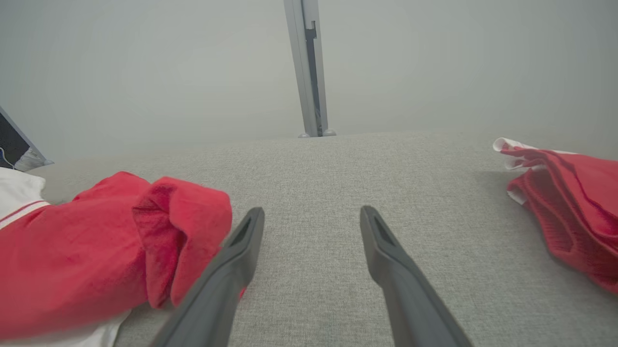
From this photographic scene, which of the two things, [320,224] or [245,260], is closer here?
[245,260]

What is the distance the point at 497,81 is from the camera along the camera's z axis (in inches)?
21.87

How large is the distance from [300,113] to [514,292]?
606 mm

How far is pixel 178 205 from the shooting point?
0.136 m

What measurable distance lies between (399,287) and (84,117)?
1.017 metres

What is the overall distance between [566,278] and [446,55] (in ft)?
1.816

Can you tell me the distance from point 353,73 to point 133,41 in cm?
55.3

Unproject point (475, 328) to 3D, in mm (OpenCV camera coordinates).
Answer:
(101, 82, 140)

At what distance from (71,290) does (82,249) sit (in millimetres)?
54

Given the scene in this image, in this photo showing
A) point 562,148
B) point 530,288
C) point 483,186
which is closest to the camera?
point 530,288

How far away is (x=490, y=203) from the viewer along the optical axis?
0.218m

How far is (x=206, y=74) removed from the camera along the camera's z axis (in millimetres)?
616

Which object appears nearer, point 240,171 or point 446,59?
point 240,171

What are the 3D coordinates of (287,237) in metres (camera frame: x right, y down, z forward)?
(-0.018, 0.040, 0.212)

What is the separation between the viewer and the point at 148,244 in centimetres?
14.0

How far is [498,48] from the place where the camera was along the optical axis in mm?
514

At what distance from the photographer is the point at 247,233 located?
0.088m

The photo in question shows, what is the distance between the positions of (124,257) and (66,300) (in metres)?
0.042

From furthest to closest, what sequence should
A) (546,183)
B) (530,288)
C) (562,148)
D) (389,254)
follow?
(562,148)
(546,183)
(530,288)
(389,254)

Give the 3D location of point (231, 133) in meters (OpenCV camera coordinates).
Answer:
(-0.232, -0.180, 0.720)

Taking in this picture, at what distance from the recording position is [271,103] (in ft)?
2.139

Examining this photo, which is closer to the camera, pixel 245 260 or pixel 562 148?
pixel 245 260

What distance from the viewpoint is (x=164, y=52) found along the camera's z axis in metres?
0.591
